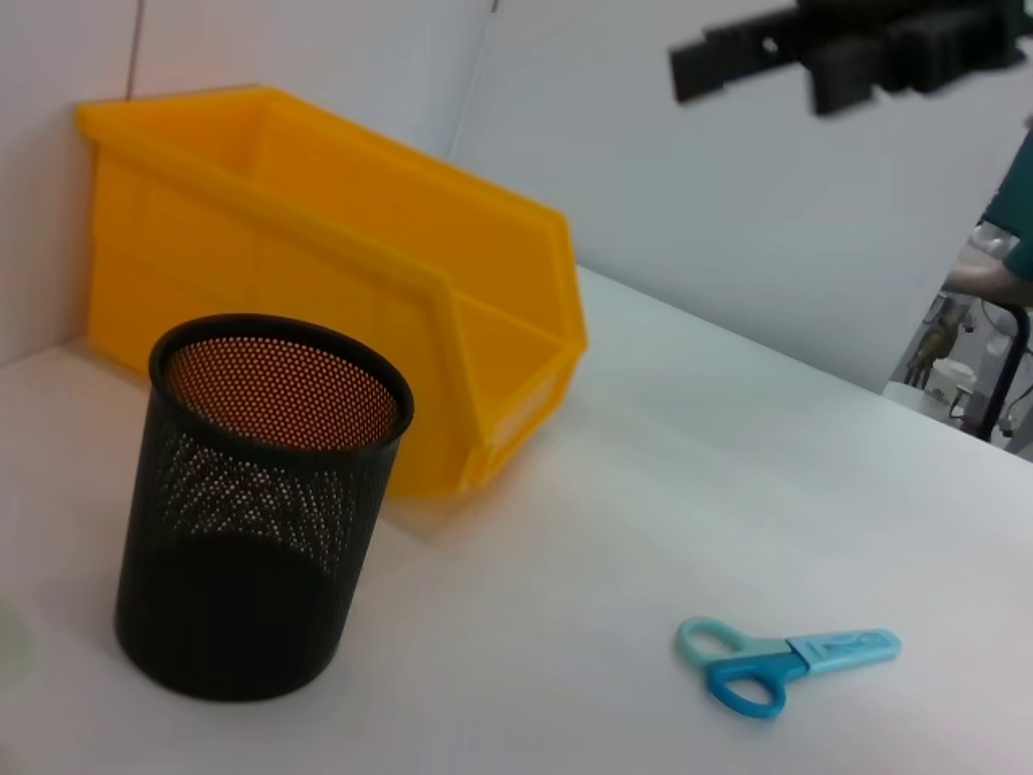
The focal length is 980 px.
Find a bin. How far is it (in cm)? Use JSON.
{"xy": [246, 201], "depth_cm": 40.1}
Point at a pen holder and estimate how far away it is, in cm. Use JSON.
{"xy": [278, 418], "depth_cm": 35.7}
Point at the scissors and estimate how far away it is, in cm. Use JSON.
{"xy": [772, 662], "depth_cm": 41.9}
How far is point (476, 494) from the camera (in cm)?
47.7
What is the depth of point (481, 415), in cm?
40.1
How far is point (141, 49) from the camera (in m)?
0.440
